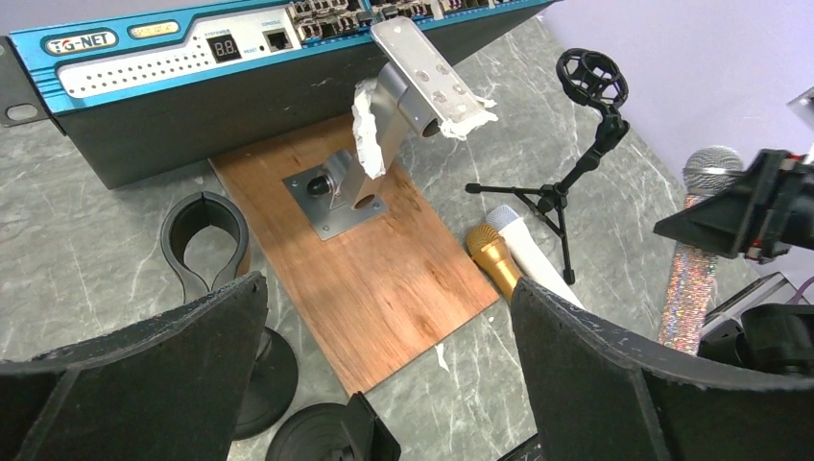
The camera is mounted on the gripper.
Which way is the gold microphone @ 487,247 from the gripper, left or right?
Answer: Hmm, right.
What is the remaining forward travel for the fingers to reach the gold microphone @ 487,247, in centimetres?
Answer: Roughly 23.4 cm.
